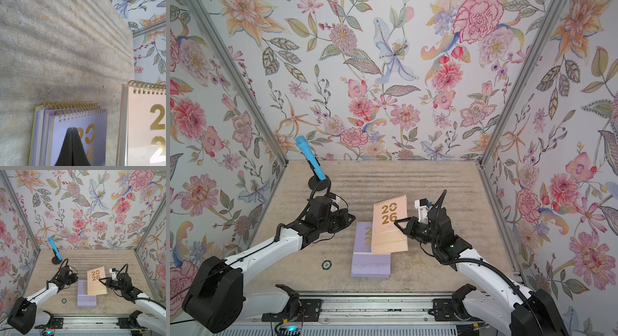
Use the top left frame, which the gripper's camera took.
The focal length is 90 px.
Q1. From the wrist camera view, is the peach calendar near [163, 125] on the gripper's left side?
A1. no

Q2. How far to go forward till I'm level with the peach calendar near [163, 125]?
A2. 1.4 inches ahead.

